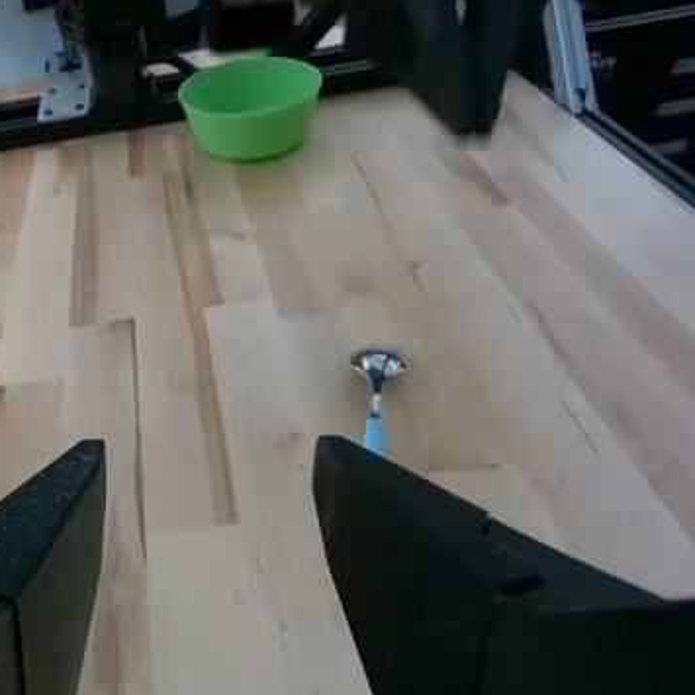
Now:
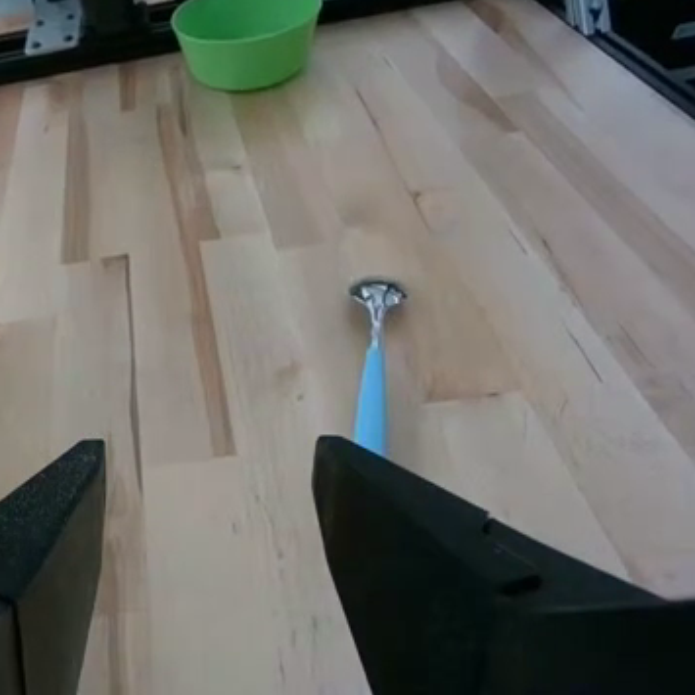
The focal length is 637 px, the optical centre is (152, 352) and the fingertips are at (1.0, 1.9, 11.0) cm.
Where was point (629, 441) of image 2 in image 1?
[626, 515]
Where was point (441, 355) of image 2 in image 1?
[440, 425]
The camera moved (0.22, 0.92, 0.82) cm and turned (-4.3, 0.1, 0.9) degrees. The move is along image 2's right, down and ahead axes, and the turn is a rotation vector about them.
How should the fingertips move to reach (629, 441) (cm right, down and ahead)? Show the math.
Same point in image 1: (626, 515)
Lens distortion: small, but the point shifts too little to triangulate reliably
Depth ~ 26.0 cm
Right of the camera ~ 19.8 cm
Down from the camera ~ 3.7 cm
Offset = (right, down, depth) - fingertips = (19.8, 3.7, 26.0) - (1.0, 1.9, 11.0) = (18.8, 1.8, 15.0) cm
Between the fingers? no
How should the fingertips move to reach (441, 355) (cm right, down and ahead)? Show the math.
Same point in image 1: (440, 425)
Lens distortion: small, but the point shifts too little to triangulate reliably
Depth ~ 30.4 cm
Right of the camera = (x - centre x) * depth / focal length = (441 - 152) * 30.4 / 637 = 13.8 cm
Down from the camera = (y - centre y) * depth / focal length = (355 - 352) * 30.4 / 637 = 0.1 cm
Offset = (right, down, depth) - fingertips = (13.8, 0.1, 30.4) - (1.0, 1.9, 11.0) = (12.8, -1.8, 19.4) cm
Between the fingers? no
